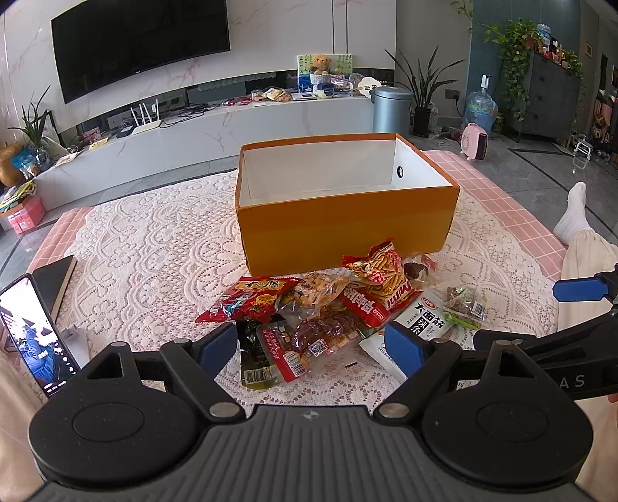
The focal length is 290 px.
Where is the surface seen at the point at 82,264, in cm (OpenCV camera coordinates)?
(-43.6, 1.2, 42.5)

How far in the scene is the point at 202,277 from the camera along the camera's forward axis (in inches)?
15.61

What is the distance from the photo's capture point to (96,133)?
4.844 ft

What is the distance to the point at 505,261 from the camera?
39.9 cm

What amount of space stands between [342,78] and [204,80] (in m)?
0.912

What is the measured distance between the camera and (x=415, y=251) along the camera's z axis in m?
0.407

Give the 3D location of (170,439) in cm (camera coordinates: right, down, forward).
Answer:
(-2.9, 3.8, 4.6)

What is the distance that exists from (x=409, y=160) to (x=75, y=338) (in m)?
0.614

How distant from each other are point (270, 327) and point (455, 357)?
9.19 inches

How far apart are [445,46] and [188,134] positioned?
6.744 ft

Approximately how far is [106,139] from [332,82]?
155.9 centimetres

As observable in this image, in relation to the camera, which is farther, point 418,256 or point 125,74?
point 125,74

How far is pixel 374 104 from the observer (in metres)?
1.610

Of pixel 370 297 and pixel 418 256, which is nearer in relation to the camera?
pixel 370 297

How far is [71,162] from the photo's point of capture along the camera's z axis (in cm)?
132.0

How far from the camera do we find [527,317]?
31.6cm

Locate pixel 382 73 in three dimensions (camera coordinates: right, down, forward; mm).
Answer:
(532, -1366, 1777)

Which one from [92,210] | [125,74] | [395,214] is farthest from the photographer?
[125,74]

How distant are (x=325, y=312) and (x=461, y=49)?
2.575m

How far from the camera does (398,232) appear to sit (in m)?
0.376

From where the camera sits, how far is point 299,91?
5.690 ft

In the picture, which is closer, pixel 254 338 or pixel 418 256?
pixel 254 338

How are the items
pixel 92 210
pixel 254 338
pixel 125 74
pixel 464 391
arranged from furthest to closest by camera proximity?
pixel 125 74, pixel 92 210, pixel 254 338, pixel 464 391
